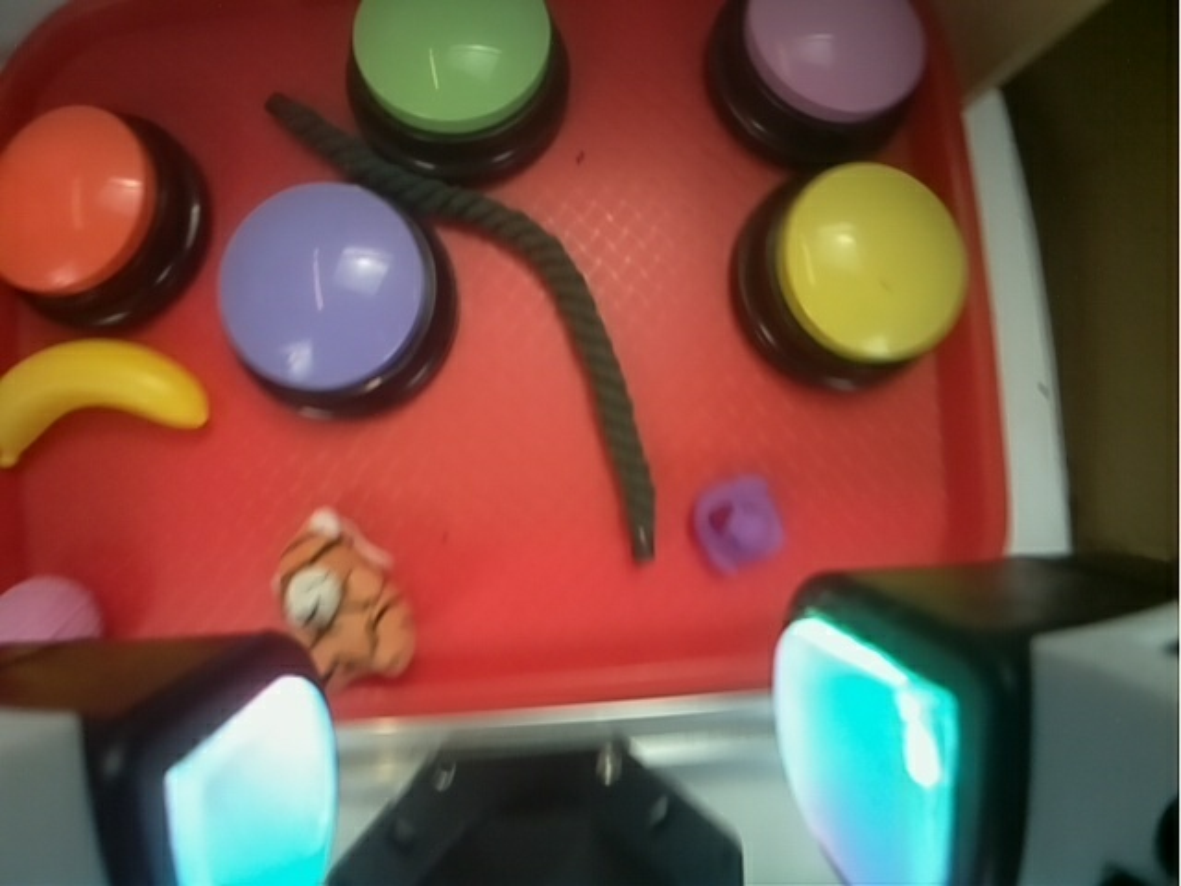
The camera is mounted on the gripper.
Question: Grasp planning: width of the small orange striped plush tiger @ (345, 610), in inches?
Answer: About 1.5 in.

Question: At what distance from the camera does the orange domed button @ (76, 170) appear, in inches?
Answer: About 8.1 in.

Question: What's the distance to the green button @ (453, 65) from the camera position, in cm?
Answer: About 21.6 cm.

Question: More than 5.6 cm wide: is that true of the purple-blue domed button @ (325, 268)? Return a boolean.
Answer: True

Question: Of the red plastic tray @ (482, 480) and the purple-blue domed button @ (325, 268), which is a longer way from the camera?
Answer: The red plastic tray.

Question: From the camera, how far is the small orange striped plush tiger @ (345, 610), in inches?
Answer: About 8.3 in.

